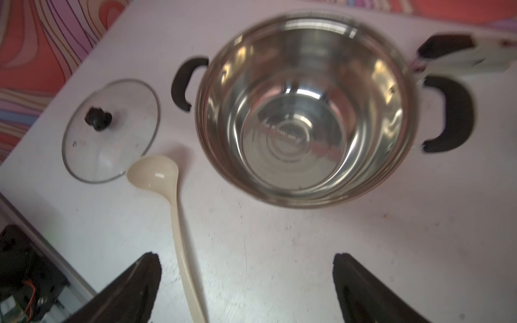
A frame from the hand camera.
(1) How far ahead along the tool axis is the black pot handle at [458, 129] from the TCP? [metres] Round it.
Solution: Roughly 0.11 m ahead of the tips.
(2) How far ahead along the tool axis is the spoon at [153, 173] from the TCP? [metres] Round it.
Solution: Roughly 0.25 m ahead of the tips.
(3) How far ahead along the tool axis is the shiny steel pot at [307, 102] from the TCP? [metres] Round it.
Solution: Roughly 0.28 m ahead of the tips.
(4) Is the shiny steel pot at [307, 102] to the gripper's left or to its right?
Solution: Hmm, right.
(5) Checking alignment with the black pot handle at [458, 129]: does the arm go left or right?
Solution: I'd say right.
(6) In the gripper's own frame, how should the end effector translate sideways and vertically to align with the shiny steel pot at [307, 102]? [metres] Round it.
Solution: Move the gripper 0.10 m right and 0.03 m up.
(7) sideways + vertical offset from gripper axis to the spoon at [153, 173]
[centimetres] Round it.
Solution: The sideways and vertical offset from the gripper's axis to the spoon at [153, 173] is 19 cm left and 9 cm down.
